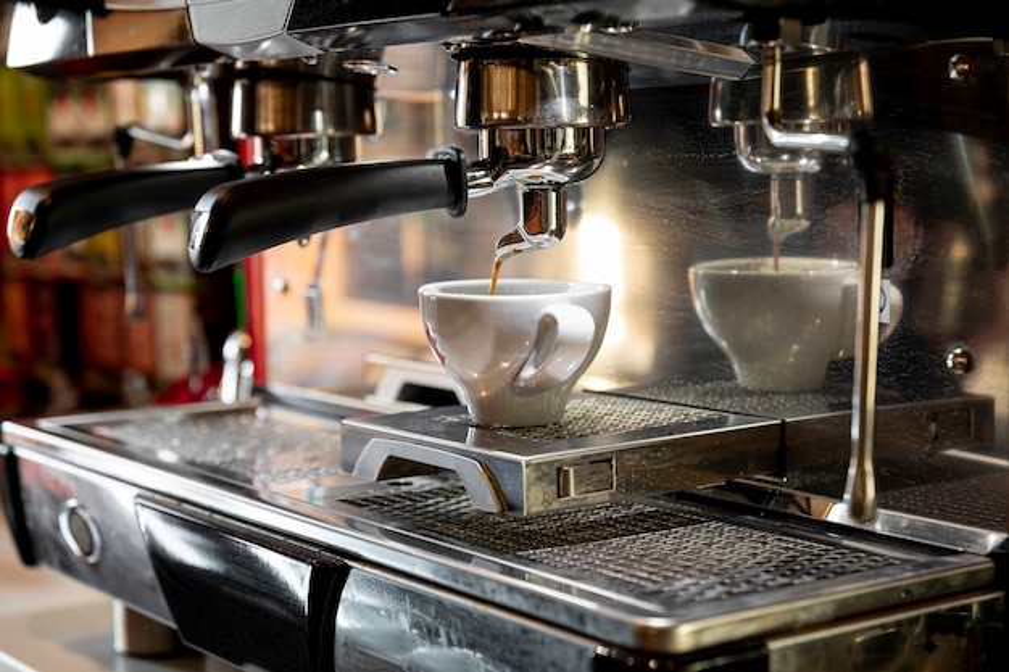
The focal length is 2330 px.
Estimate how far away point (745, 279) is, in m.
1.060
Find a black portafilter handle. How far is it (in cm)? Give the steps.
Location: (318, 202)
Opposite edges: (192, 231), (463, 173)
Span in the image = sqrt((463 - 192)**2 + (231 - 173)**2) = 277 px
Real span ~ 11.5 cm
Distance from the camera = focal length * real span / span in the image = 2330 * 11.5 / 277 = 96.7 cm
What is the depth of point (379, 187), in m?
0.985
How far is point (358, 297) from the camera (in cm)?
135.2
